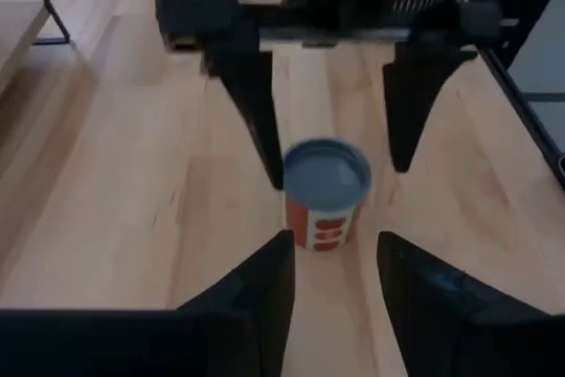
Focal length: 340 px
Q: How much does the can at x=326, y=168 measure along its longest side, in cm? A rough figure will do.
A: 8
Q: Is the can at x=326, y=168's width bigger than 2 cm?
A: yes
